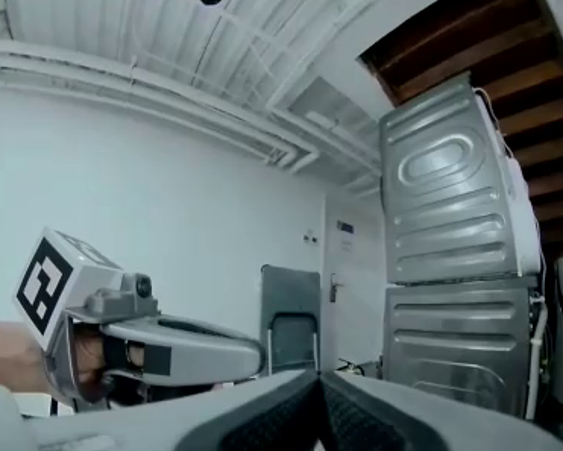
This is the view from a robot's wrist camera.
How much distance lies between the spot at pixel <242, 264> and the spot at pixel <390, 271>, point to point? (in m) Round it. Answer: 1.49 metres
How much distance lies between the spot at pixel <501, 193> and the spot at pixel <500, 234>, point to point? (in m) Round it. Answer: 0.14 metres
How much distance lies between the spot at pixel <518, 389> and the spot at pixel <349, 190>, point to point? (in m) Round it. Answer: 3.00 metres
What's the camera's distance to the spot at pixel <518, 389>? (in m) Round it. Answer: 0.32 metres
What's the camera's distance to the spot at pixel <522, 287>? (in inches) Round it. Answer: 16 inches
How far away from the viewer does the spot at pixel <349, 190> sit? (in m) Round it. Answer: 3.15 metres
